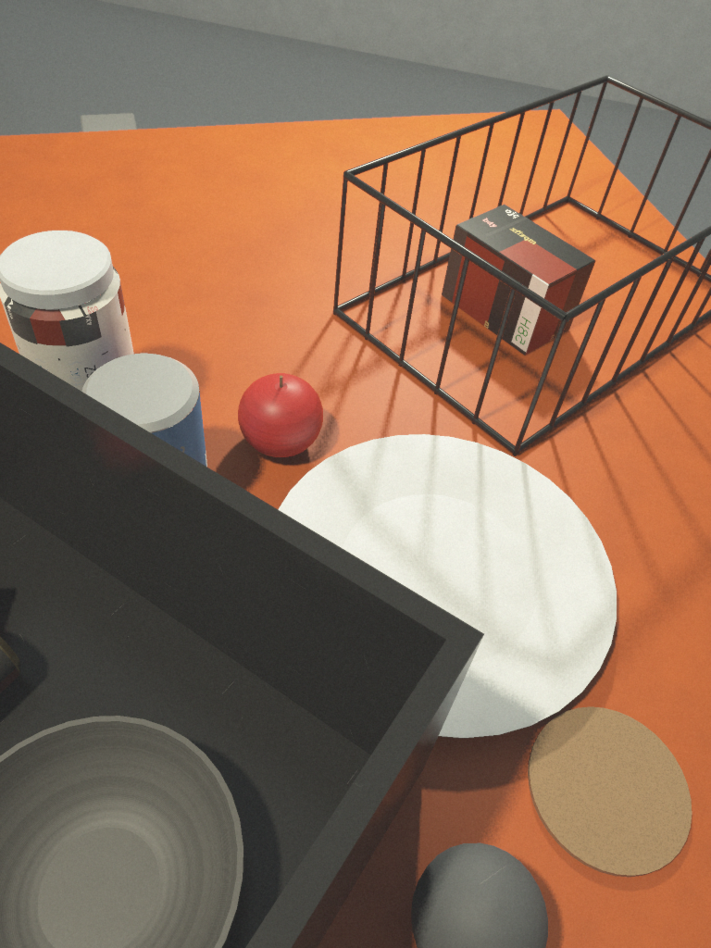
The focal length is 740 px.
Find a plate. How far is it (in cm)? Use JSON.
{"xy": [476, 564], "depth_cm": 53.9}
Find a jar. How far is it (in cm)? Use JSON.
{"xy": [64, 304], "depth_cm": 47.6}
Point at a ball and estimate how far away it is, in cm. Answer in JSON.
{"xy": [478, 902], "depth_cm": 34.2}
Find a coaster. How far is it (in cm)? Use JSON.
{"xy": [609, 792], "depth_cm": 44.1}
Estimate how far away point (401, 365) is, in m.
0.67
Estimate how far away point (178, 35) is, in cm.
328.3
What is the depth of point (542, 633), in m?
0.50
